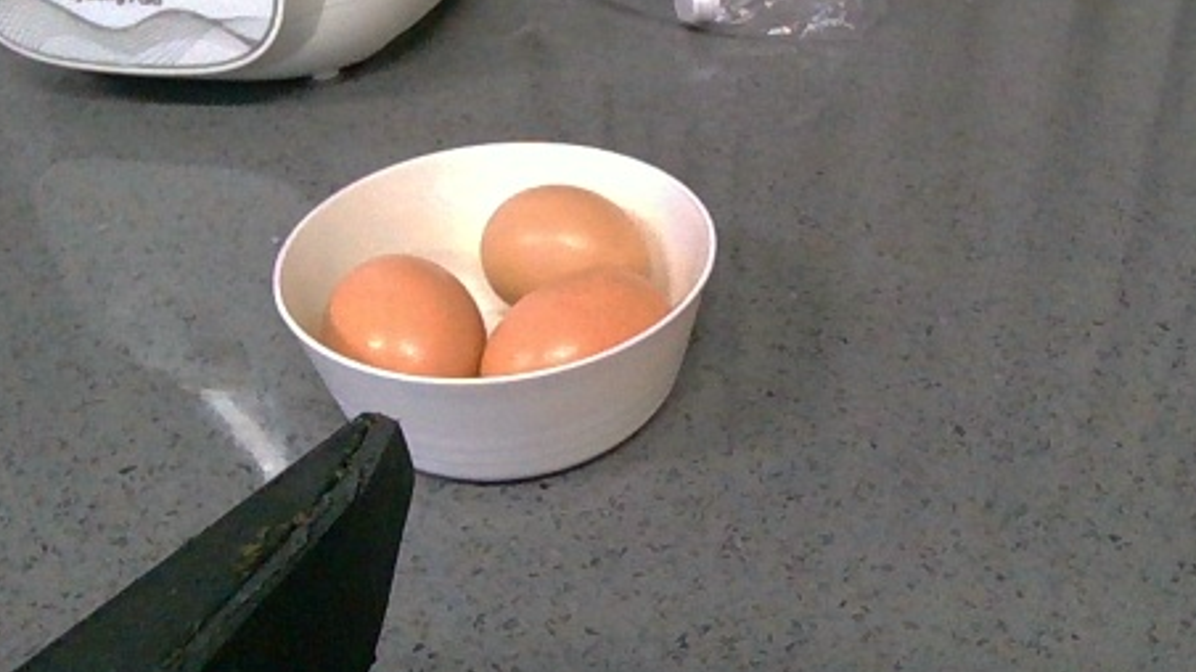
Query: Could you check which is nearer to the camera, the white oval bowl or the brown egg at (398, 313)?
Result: The brown egg
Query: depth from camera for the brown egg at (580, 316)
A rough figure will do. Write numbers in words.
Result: Twenty-seven centimetres
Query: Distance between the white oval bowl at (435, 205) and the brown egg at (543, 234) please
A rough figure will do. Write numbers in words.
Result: Five centimetres
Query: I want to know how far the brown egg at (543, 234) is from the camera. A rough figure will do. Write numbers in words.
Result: Thirty-one centimetres
